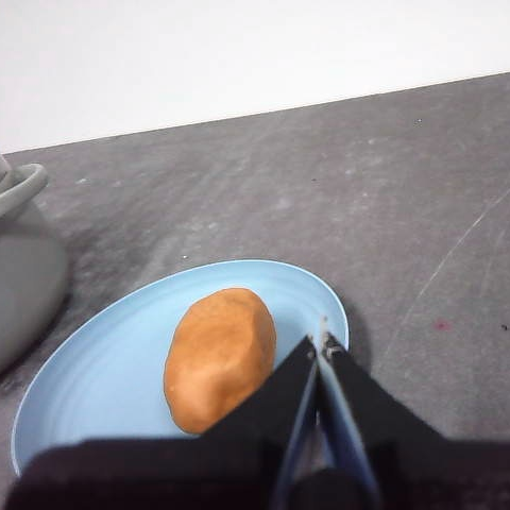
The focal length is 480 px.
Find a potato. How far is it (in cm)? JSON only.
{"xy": [221, 356], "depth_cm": 23.9}
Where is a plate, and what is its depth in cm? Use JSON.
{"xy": [98, 372], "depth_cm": 32.3}
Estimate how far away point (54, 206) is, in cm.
62.4
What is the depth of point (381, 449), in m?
0.067
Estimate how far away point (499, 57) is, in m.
0.683
